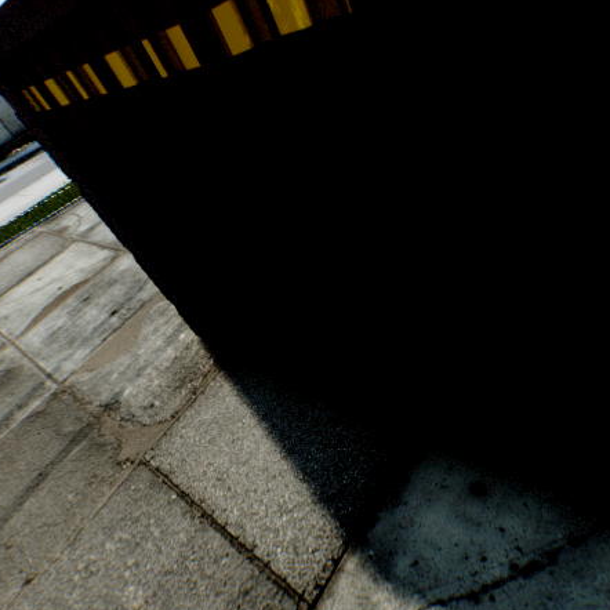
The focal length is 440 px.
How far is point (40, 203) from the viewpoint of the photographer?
1257cm

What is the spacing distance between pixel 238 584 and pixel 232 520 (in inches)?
15.4

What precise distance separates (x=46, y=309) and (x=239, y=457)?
4.95 metres

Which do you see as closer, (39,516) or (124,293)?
(39,516)

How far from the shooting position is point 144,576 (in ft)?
10.2

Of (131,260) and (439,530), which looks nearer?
(439,530)

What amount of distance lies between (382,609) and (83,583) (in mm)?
2127

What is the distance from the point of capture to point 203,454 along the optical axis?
3.62 meters

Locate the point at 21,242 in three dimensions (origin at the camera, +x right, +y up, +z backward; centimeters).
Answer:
(-629, 145, -1022)

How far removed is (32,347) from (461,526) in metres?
5.86

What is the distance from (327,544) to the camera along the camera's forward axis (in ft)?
8.95

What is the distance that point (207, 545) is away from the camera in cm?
306

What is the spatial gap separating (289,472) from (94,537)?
5.15 feet

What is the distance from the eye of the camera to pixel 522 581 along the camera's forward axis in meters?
2.20

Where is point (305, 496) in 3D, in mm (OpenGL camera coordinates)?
(21, -1239, -3005)

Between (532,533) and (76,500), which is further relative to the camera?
(76,500)

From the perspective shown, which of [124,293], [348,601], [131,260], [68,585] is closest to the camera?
[348,601]

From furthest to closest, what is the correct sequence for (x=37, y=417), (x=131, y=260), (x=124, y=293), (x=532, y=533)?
(x=131, y=260), (x=124, y=293), (x=37, y=417), (x=532, y=533)

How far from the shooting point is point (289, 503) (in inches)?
119

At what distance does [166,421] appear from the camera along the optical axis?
4071mm

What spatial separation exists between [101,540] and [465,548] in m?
2.59

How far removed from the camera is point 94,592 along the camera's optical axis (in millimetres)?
3178

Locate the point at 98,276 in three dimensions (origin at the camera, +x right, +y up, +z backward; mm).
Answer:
(-3159, 472, -7044)
